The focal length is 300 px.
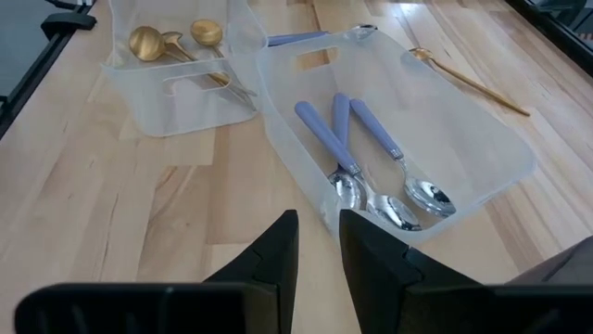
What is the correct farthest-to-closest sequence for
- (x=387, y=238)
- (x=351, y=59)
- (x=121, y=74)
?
1. (x=351, y=59)
2. (x=121, y=74)
3. (x=387, y=238)

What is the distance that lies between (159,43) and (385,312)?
1.309ft

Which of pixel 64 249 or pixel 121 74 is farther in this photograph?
pixel 121 74

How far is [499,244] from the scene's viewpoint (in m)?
0.262

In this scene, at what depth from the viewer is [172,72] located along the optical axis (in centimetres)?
25.0

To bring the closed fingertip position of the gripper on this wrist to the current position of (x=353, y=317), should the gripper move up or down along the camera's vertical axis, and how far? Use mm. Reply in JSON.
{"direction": "down", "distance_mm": 89}

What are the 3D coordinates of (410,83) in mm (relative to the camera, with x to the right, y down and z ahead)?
(137, -102, 356)

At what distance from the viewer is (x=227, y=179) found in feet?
0.916

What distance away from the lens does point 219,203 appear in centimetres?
26.2

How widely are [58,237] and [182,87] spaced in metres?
0.155

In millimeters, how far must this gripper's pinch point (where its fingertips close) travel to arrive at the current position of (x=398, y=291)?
48

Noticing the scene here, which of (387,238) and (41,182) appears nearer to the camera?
(387,238)

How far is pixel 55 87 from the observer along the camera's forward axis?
1.092ft

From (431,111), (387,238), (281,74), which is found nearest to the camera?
(387,238)

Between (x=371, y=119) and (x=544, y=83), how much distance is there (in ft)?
1.002

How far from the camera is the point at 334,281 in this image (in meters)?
0.230

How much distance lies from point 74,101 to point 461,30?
22.90 inches

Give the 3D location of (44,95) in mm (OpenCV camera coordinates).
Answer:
(-275, -81, 324)

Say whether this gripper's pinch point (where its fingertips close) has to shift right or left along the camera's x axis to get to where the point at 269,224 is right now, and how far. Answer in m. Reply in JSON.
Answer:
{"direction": "left", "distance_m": 0.033}

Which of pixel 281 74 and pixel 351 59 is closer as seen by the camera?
pixel 281 74

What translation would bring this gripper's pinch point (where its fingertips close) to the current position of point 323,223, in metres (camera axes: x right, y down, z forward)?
(0.014, 0.029, 0.152)

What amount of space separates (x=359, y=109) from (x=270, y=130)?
0.106 metres

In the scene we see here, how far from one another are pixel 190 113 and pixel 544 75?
50.5 centimetres

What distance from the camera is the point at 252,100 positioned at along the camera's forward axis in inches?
12.24

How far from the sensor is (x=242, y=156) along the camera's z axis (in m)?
0.297

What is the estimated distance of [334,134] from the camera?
294 mm

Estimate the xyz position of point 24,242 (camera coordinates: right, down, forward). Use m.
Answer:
(-0.207, 0.056, 0.226)
